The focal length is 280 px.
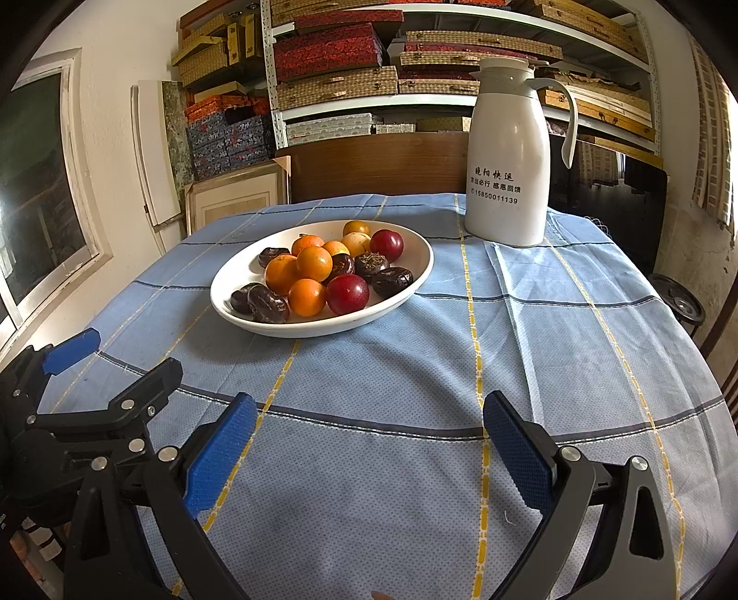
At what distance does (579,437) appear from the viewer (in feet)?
0.47

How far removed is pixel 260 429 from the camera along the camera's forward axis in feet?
0.59

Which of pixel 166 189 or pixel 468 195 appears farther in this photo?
pixel 166 189

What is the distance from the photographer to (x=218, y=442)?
75 millimetres

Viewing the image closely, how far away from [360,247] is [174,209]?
1448mm

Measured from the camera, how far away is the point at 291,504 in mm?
136

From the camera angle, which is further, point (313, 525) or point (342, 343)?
point (342, 343)

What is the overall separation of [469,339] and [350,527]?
0.576 feet

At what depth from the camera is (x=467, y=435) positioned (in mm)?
164

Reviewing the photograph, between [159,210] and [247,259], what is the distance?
127.9 centimetres

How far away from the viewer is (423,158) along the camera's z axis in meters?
1.03

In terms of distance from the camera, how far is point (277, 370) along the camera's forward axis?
226mm

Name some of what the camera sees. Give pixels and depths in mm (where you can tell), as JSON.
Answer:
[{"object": "white plate", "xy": [415, 273]}, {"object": "tall white thermos jug", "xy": [508, 157], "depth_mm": 317}, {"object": "window", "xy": [32, 194]}]

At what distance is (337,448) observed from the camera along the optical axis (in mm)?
168

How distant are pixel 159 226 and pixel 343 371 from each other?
1499 mm

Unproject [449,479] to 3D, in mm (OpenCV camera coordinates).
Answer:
(46, 97, 143)

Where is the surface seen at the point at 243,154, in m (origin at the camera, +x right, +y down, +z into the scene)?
(-0.655, -0.820, 1.182)

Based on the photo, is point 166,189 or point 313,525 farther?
point 166,189
